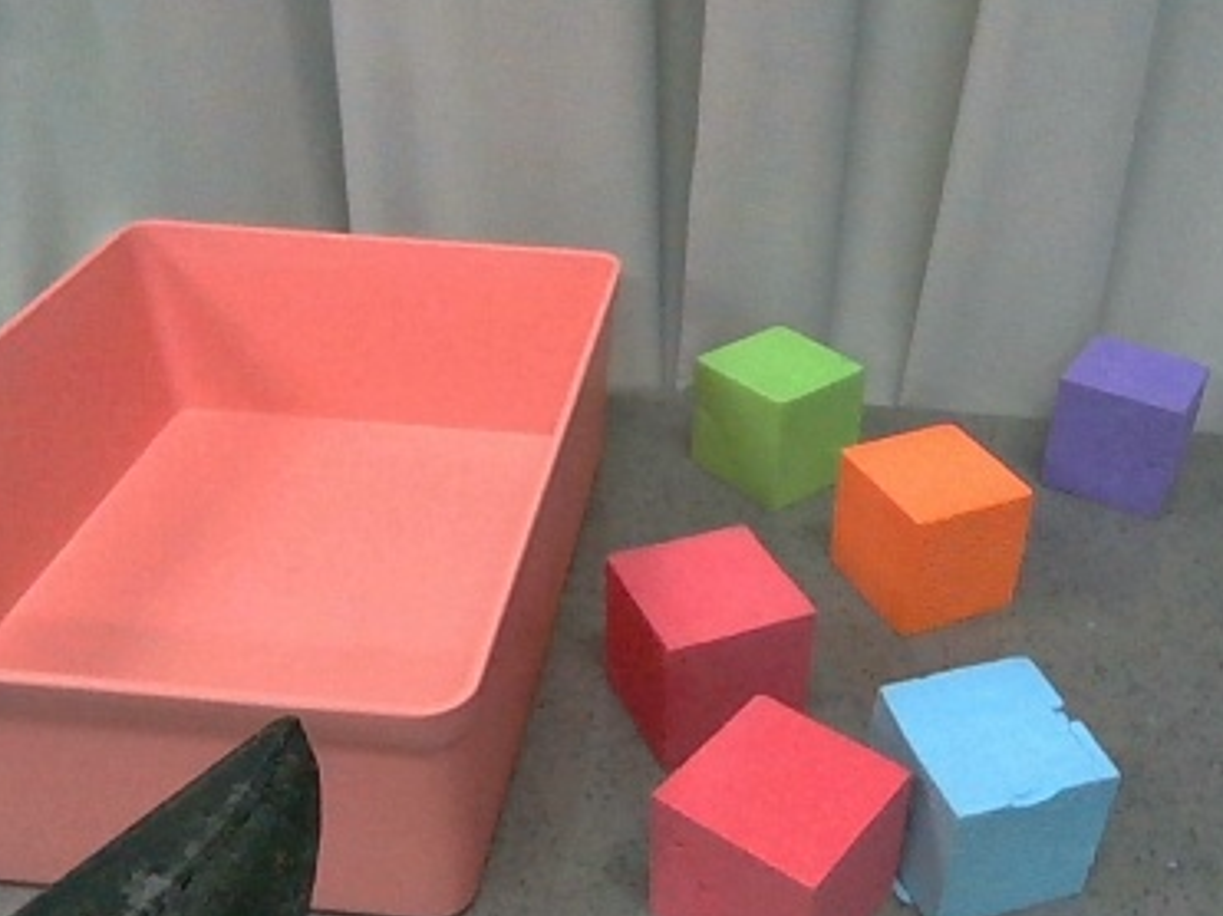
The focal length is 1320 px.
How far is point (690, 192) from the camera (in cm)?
66.1
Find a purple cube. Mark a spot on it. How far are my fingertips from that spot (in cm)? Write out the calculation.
Where the fingertips would meet: at (869, 768), depth ≈ 10.2 cm
Purple cube: at (1129, 397), depth ≈ 62.8 cm
Ahead = object depth - fingertip depth = 62.8 - 10.2 = 52.6 cm
Right of the fingertips ≈ 17.7 cm
Down from the fingertips ≈ -8.2 cm
Distance = √(ahead² + right² + down²) = √(52.6² + 17.7² + (-8.2)²) = 56.1 cm
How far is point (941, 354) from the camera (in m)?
0.708
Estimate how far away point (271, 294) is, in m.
0.644
